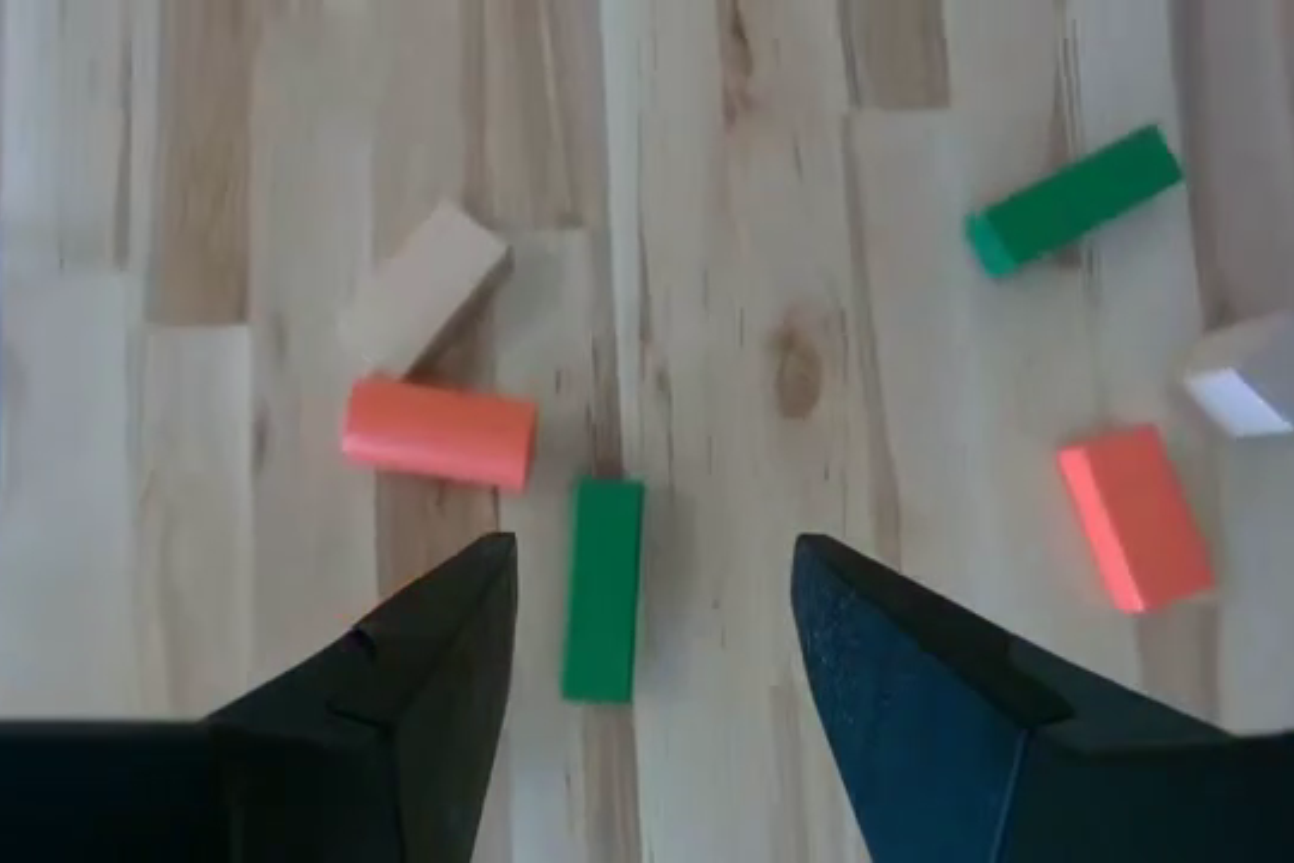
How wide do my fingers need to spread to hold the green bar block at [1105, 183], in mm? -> That'd be about 23mm.
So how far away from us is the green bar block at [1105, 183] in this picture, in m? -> I'd say 0.274m.
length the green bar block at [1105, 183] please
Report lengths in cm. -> I'd say 7.6cm.
